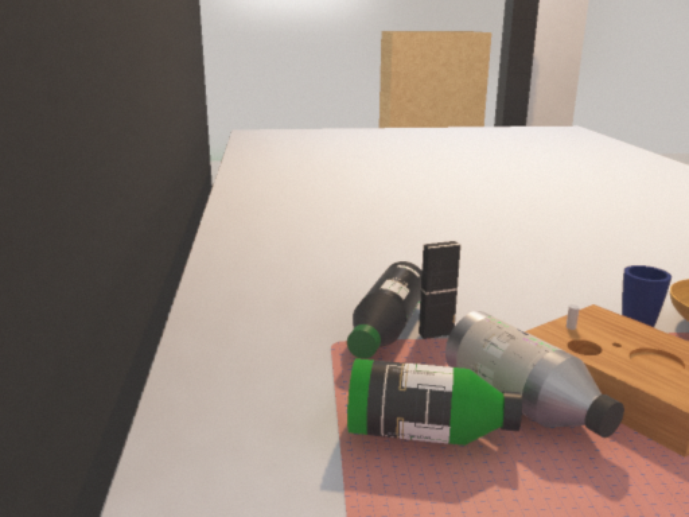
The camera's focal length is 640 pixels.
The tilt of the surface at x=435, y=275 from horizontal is 90 degrees.
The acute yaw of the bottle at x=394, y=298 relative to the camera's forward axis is 19 degrees.
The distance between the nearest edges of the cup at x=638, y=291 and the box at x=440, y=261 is 0.181 meters.
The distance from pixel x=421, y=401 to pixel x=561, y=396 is 0.111 meters.
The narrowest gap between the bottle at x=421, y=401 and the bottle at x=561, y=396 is 0.006 meters.
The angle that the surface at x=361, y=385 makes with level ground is 41 degrees.
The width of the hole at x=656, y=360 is 0.045 meters.
